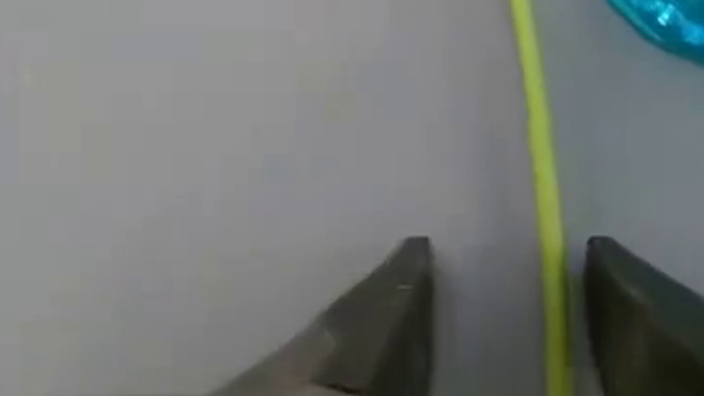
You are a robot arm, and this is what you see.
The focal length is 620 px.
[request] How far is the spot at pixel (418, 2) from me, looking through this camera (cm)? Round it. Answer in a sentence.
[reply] It's about 11 centimetres away.
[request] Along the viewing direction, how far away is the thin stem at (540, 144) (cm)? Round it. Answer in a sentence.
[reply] Its depth is about 10 centimetres.
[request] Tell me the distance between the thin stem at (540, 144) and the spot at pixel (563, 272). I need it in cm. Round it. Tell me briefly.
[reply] Roughly 2 centimetres.
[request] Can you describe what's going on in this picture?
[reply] A blurry close-up shows two dark gripper fingers reaching in from the bottom over a plain grey surface. A thin yellow-green strand runs from the top edge down between the fingers. Part of a shiny blue object shows in the top right corner.
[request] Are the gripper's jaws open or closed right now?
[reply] The gripper is open, with a clear gap between its two dark fingers.
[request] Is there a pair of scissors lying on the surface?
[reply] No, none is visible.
